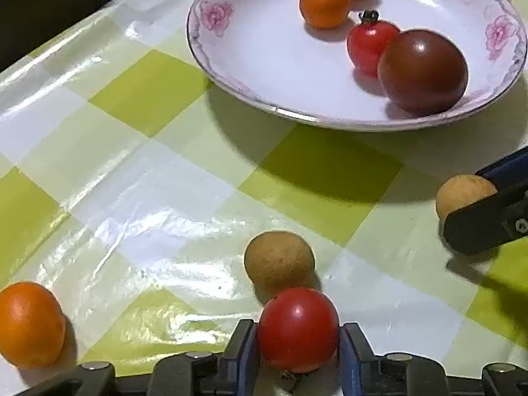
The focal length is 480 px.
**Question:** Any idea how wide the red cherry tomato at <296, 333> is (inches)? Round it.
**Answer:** 1

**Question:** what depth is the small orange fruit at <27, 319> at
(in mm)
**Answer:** 153

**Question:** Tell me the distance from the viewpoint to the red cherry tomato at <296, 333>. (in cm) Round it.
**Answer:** 15

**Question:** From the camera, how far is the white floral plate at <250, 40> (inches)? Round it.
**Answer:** 10

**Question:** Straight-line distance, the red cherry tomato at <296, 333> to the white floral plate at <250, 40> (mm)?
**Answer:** 181

